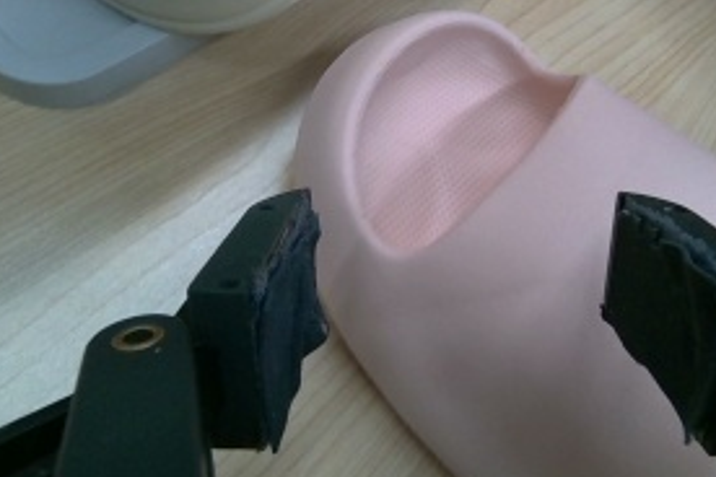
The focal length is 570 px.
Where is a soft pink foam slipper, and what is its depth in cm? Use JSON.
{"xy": [470, 154], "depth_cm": 17.4}
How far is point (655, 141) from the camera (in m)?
0.144
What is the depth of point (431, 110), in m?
0.175
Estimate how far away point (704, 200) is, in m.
0.132
